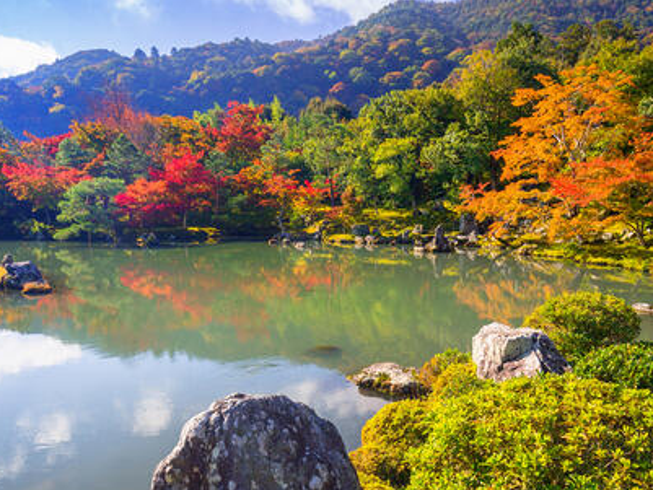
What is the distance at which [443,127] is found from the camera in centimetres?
4276

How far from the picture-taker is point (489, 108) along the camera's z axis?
1578 inches

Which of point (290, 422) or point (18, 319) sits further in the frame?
point (18, 319)

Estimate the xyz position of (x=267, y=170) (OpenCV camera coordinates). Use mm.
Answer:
(-5437, -7052, 46180)

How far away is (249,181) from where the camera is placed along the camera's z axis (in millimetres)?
45439

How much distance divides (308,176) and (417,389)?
41818 millimetres

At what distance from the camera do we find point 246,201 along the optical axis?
45.3m

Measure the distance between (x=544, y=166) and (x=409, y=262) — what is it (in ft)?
35.8

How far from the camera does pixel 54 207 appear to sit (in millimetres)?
45772

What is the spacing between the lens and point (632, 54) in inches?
1319

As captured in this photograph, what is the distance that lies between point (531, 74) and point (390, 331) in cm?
3473

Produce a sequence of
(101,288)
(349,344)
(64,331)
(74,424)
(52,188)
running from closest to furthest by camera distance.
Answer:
(74,424) → (349,344) → (64,331) → (101,288) → (52,188)

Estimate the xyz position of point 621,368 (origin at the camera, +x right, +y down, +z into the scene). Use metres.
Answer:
(4.34, 1.81, 6.13)

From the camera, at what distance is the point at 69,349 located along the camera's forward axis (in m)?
13.9

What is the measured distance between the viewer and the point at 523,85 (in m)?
39.2

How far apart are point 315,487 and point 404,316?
13.1 m

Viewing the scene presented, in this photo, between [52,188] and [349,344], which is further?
[52,188]

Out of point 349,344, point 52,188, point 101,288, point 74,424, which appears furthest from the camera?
point 52,188

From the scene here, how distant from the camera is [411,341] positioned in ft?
42.8

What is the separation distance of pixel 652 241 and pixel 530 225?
30.9 ft

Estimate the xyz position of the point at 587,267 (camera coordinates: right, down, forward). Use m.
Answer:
(14.02, 1.22, 23.16)

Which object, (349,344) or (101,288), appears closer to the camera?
(349,344)

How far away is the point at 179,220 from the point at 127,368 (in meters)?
34.3
